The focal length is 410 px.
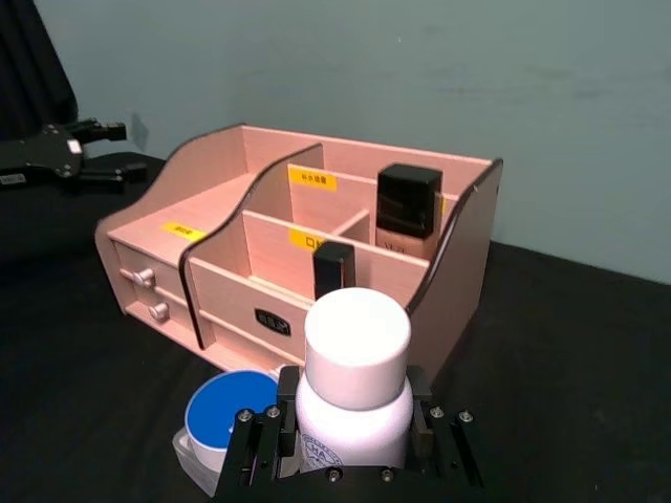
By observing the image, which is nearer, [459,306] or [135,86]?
[459,306]

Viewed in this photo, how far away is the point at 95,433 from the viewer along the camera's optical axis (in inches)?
10.83

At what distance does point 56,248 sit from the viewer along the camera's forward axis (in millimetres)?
505

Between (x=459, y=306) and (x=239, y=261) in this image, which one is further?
(x=239, y=261)

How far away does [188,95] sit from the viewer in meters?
0.695

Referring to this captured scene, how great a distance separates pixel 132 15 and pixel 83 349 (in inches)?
23.70

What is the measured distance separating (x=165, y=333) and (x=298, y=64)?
38.3 cm

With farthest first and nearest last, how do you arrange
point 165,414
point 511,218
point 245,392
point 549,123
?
point 511,218 > point 549,123 > point 165,414 > point 245,392

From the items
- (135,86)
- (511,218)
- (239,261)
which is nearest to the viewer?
(239,261)

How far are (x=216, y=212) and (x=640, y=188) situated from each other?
0.399 metres

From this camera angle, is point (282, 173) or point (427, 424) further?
point (282, 173)

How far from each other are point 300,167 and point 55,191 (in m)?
0.543

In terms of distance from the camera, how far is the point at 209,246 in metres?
0.307

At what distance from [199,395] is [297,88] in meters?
0.450

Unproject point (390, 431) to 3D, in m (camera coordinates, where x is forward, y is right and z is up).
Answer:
(0.131, 0.018, -0.057)

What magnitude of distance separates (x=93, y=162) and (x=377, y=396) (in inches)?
34.37

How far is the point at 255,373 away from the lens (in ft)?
0.803

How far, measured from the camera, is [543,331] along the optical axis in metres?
0.344

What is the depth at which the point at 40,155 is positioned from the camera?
0.377 meters

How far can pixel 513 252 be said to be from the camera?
1.493 ft

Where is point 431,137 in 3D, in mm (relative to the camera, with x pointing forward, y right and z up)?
(483, 115, 134)

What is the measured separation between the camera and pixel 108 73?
800mm

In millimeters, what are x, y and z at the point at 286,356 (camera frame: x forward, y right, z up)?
(272, -30, -69)
